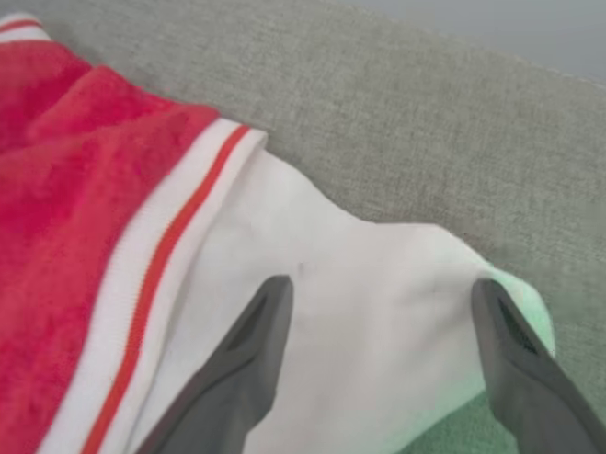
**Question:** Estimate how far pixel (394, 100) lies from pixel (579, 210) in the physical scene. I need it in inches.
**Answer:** 3.1 inches

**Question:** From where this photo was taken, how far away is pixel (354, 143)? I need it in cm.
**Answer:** 16.3 centimeters

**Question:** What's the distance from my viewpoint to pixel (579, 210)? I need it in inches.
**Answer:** 5.9 inches

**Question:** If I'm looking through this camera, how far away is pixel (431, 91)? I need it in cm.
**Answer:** 16.6 centimeters

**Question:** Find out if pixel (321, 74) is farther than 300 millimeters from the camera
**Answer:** no

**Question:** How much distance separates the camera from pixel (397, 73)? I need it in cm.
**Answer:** 17.0 centimeters

